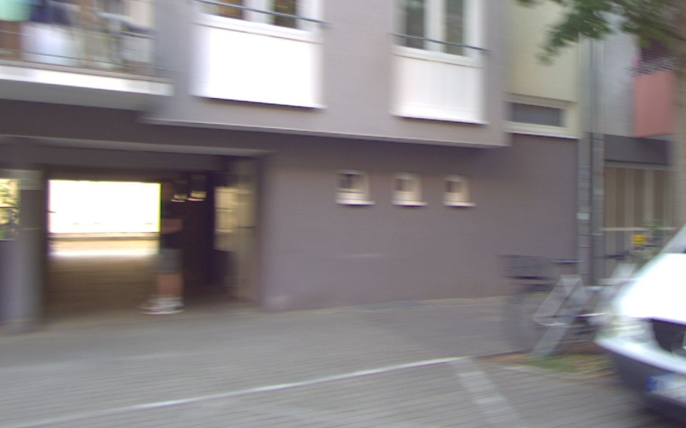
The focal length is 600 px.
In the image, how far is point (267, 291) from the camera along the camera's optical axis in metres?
8.13

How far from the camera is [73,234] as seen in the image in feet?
87.8

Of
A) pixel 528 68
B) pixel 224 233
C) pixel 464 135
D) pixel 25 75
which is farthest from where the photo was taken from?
pixel 224 233

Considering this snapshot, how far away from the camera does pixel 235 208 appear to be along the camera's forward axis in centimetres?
970

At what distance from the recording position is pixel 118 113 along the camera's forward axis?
7.33 metres

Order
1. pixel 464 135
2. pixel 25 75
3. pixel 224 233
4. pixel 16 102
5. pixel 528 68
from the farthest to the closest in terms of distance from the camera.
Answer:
pixel 224 233 > pixel 528 68 > pixel 464 135 > pixel 16 102 > pixel 25 75

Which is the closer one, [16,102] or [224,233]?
[16,102]

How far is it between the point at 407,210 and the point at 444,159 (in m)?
1.00

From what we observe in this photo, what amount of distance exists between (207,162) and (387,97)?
17.1 ft

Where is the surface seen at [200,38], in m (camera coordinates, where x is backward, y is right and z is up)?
(-7.33, -1.66, 2.01)

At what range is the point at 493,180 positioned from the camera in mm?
9543

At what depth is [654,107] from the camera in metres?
10.2

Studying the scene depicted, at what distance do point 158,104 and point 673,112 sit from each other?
5.73 metres

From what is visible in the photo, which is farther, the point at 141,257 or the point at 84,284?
the point at 141,257

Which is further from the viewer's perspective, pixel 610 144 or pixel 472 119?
pixel 610 144

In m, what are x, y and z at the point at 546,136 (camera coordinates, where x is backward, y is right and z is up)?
(-10.00, 3.52, 1.30)

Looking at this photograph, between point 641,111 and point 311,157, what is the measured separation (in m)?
6.48

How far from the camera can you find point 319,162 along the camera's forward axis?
8337mm

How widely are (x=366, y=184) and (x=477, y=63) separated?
2.43 metres

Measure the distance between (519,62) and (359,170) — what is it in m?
3.52

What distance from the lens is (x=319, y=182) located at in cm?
832

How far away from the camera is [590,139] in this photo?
34.3 ft

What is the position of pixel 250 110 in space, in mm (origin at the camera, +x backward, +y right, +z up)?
(-7430, -1102, 1215)
